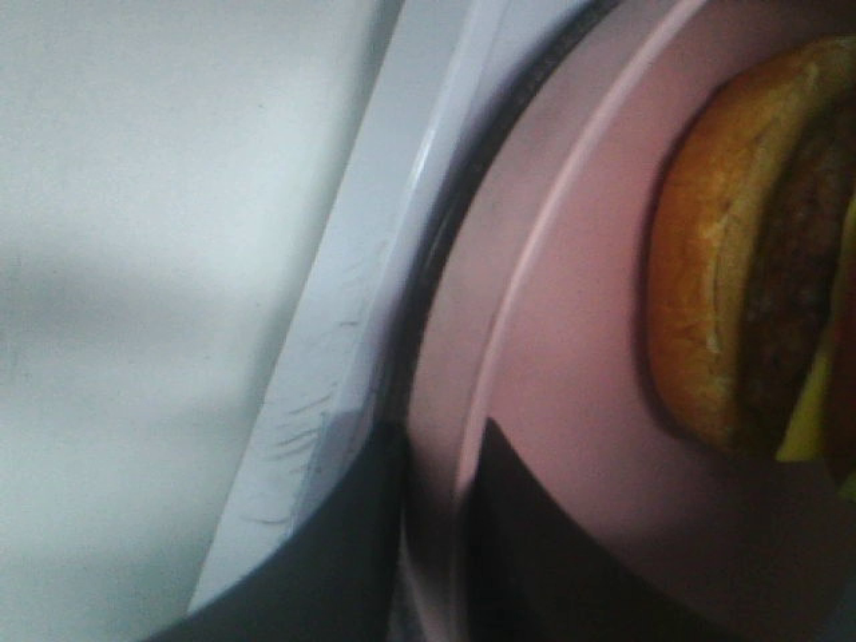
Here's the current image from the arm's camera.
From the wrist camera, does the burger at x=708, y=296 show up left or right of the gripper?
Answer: From what I can see, right.
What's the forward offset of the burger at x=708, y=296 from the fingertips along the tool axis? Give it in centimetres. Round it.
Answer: That'd be 3 centimeters.
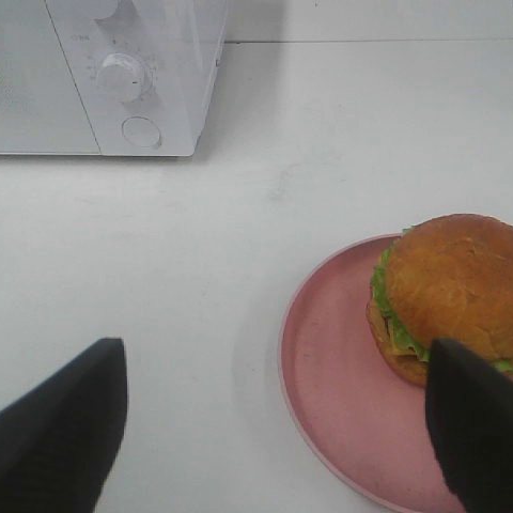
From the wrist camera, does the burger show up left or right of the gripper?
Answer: From what I can see, right.
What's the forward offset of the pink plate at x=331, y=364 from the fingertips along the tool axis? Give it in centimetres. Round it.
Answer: That'd be 22 centimeters.
